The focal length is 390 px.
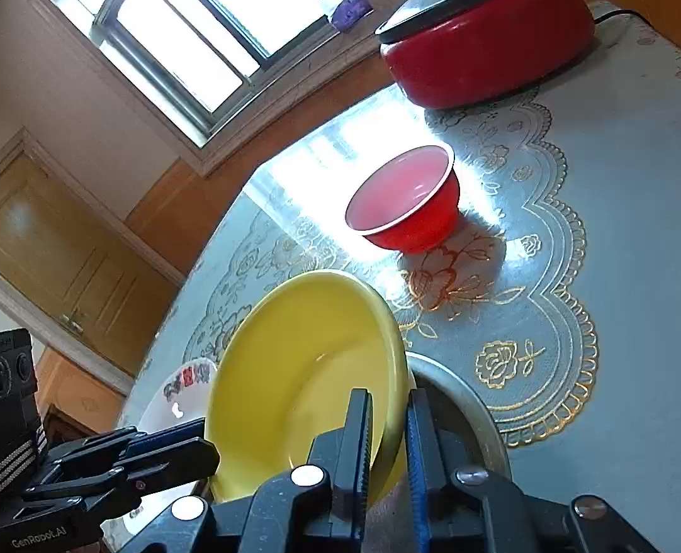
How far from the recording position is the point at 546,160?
30.3 cm

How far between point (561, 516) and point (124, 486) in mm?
163

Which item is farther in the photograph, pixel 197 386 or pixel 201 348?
pixel 201 348

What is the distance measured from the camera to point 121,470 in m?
0.141

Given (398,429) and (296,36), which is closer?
(398,429)

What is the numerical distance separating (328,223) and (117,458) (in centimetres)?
39.0

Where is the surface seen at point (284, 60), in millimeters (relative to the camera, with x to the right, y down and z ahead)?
(-264, -929, 1478)

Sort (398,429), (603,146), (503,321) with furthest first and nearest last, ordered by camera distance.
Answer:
(603,146) → (503,321) → (398,429)

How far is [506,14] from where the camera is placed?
1.092ft

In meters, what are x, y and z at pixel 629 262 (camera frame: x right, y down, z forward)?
(0.178, -0.011, 0.192)

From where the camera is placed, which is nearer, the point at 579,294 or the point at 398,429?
the point at 398,429

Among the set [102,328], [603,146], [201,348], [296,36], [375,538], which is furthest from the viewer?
[102,328]

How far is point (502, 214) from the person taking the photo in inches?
11.79

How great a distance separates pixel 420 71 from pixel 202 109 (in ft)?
5.808

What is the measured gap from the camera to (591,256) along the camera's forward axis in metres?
0.215

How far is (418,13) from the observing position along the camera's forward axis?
39.5 centimetres

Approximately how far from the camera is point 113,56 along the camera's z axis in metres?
1.562

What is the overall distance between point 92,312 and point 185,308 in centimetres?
227.2

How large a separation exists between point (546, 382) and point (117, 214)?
10.020 ft

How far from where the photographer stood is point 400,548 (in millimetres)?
177

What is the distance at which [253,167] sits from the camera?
6.158ft

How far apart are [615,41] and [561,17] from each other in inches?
5.02

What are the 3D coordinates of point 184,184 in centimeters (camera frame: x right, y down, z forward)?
(-93.4, -54.9, 212.5)
